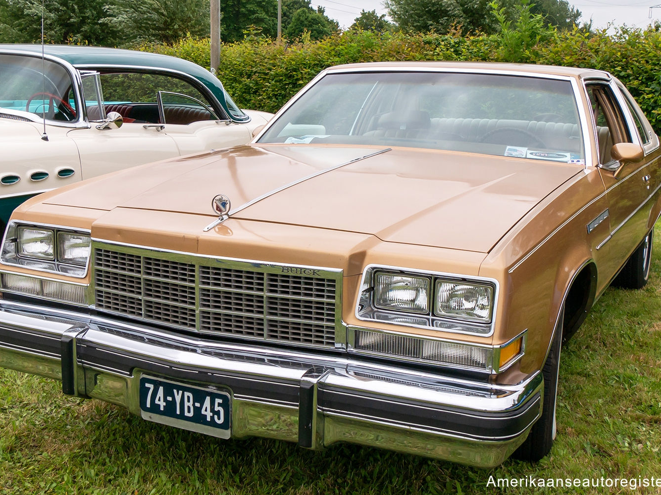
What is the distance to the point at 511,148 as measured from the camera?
9.93 ft

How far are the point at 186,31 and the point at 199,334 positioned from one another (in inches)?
944

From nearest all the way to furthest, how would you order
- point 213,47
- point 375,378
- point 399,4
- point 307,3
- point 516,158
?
point 375,378
point 516,158
point 213,47
point 399,4
point 307,3

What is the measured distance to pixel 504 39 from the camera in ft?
30.5

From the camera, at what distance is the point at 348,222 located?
82.0 inches

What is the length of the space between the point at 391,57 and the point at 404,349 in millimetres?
9209

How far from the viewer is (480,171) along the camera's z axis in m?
2.69

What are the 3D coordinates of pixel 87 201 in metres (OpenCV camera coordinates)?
(-0.94, -0.18, 2.46)

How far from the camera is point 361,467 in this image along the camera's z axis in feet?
8.08

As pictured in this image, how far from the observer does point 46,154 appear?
157 inches

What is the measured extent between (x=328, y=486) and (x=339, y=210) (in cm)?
102

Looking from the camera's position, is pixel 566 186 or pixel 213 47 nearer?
pixel 566 186

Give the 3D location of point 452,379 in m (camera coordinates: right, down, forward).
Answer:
(0.36, 0.38, 1.87)

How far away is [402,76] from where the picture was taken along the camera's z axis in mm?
3453

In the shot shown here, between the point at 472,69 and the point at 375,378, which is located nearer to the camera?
the point at 375,378

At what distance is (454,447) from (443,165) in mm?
1331

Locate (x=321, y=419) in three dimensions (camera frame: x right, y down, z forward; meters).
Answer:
(-0.03, 0.51, 1.91)

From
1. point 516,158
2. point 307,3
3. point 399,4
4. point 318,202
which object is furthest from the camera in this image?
point 307,3

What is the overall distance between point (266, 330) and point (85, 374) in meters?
0.69

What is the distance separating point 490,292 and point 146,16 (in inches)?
954

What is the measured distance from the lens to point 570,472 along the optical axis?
8.07 ft

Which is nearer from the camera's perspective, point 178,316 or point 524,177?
point 178,316

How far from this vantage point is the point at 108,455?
2516 millimetres
